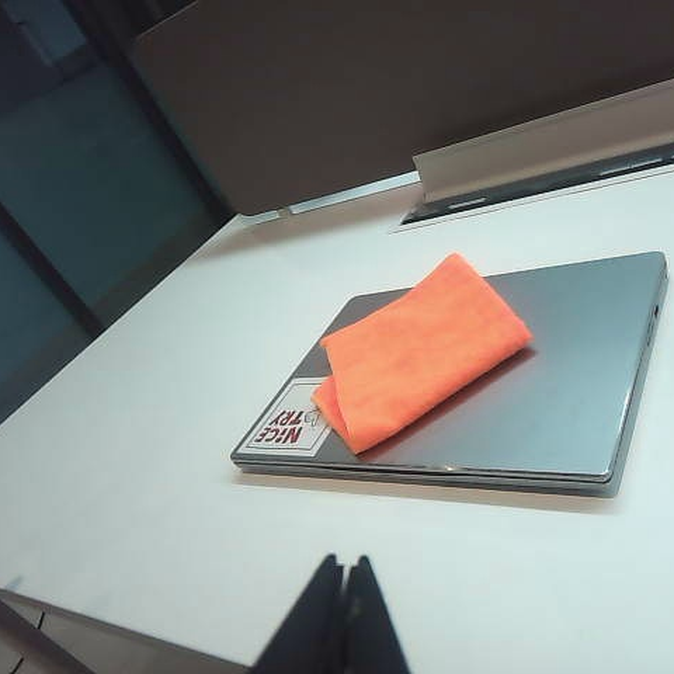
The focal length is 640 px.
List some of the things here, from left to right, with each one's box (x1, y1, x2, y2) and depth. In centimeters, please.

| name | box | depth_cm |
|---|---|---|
| gray laptop | [232, 253, 667, 496] | 40.9 |
| orange cloth | [312, 254, 531, 454] | 50.9 |

